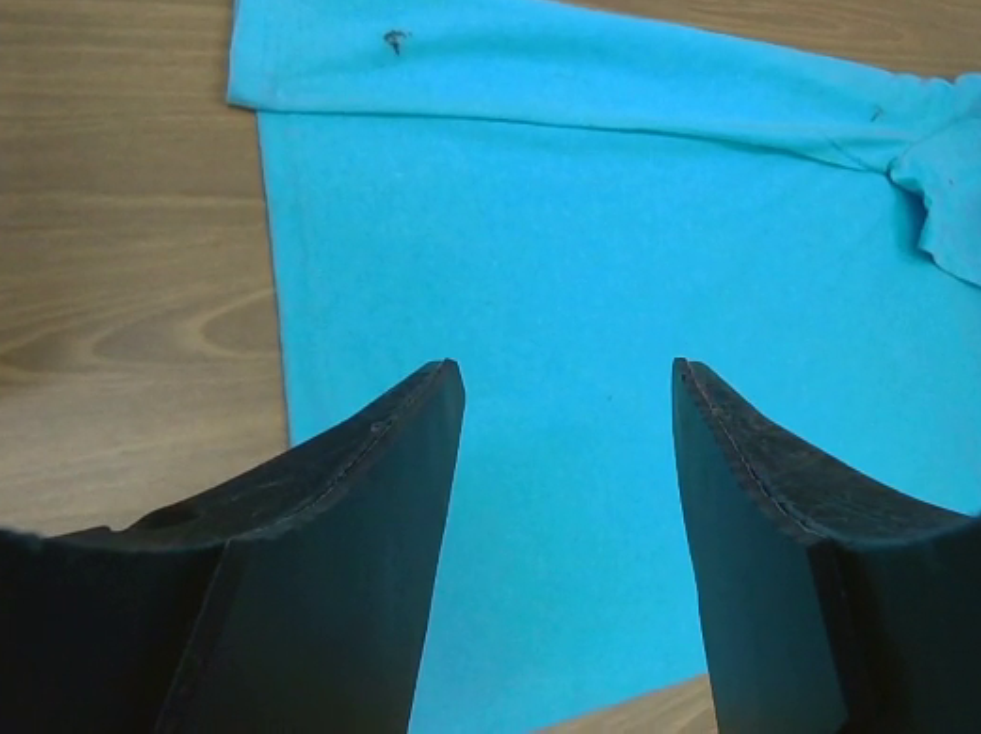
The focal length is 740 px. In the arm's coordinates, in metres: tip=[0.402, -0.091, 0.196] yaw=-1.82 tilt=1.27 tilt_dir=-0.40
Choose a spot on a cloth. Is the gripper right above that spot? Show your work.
Cloth: at (562, 198)
Where the gripper would land: (385, 465)
Error right in the picture: about 0.076 m
Error up in the picture: about 0.136 m
Picture right, in the arm's axes = (cos(yaw), sin(yaw)) = (cos(-1.82), sin(-1.82)) = (-0.247, -0.969)
Picture up, in the arm's axes = (-sin(yaw), cos(yaw)) = (0.969, -0.247)
Move = error right * picture right + error up * picture up = 0.076 * (-0.247, -0.969) + 0.136 * (0.969, -0.247) = (0.113, -0.107) m
Target = tip + move = (0.402, -0.091) + (0.113, -0.107) = (0.515, -0.198) m
Length of the move = sqrt(0.113^2 + (-0.107)^2) = 0.156 m
Lined up (within 0.02 m)? 0.156 >= 0.02, so no
